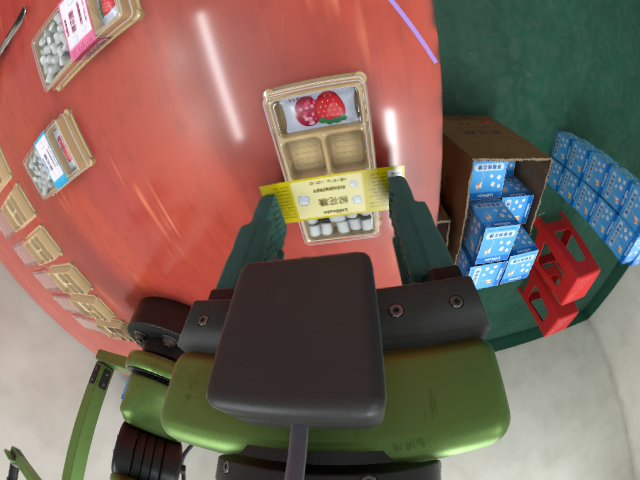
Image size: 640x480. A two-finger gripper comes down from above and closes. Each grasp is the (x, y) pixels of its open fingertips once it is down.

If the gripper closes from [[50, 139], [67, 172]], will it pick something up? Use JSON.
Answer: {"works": false, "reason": "too_narrow"}

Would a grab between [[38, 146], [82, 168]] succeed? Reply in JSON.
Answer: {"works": false, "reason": "too_narrow"}

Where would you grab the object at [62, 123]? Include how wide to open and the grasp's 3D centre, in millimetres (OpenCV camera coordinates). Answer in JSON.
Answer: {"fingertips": [[41, 126], [73, 188]], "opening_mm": 80, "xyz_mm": [-268, -84, 152]}

